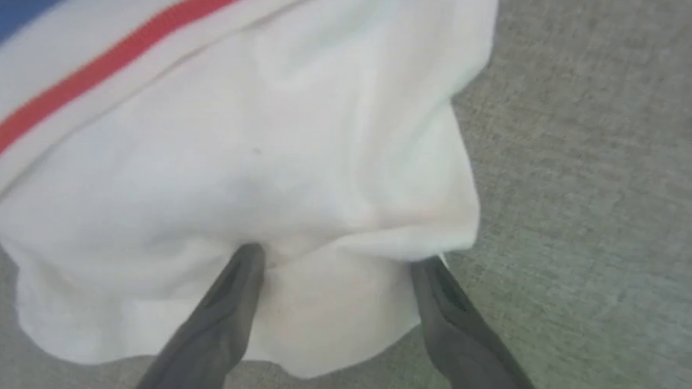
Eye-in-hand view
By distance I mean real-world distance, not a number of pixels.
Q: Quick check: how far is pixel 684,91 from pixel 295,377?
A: Somewhere around 4 inches.
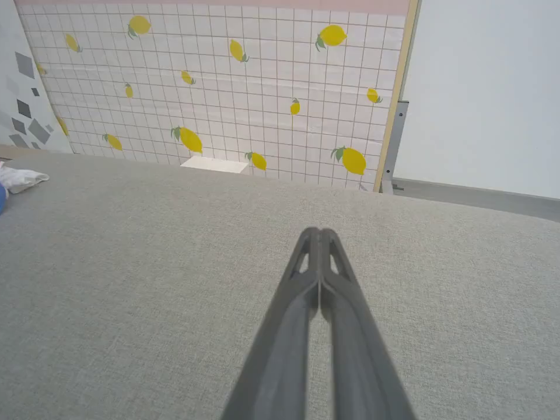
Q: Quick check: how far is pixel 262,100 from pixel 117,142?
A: Somewhere around 24 inches.
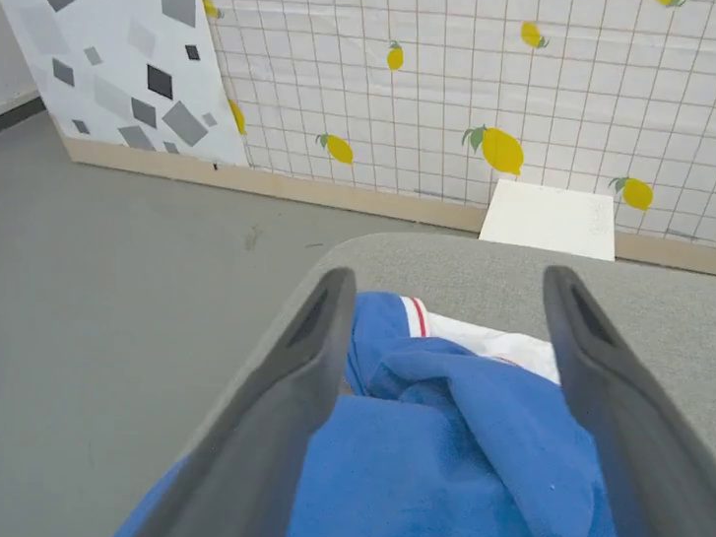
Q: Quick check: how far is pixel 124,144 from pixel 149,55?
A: Somewhere around 11 inches.
